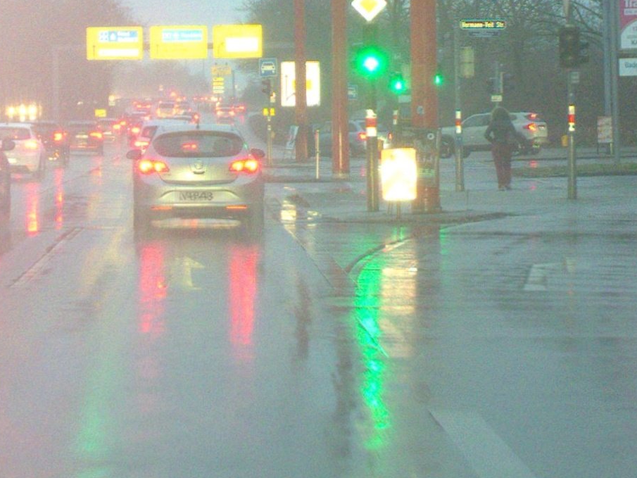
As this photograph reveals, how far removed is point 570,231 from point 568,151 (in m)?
1.24

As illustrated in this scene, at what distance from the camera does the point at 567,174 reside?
37.9m

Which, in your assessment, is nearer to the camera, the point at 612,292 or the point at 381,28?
the point at 612,292

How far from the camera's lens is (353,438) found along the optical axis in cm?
3623

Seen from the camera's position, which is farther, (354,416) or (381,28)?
(381,28)

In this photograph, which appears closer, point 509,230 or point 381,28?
point 509,230

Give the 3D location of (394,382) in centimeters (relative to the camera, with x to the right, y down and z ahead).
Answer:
(125, 237, 4011)

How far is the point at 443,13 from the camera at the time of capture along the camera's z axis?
39717 mm

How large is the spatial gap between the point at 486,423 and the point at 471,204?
3.24m

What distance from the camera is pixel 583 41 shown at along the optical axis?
37867mm

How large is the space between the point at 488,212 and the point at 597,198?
2.49 meters

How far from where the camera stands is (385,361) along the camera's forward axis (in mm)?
36226

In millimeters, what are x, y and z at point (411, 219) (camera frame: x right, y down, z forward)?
(1393, -281, 36331)

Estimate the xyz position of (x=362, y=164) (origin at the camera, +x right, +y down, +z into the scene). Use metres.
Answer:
(0.66, -1.11, 36.36)

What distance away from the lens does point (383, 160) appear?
36.3m

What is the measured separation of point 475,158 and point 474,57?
1588 mm

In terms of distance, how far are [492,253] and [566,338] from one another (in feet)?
5.80

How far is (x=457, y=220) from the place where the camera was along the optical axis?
36.2 metres

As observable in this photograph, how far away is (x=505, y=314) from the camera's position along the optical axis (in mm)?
37875

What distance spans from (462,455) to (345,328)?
335 cm

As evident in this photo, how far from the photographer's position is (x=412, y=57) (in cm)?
3809
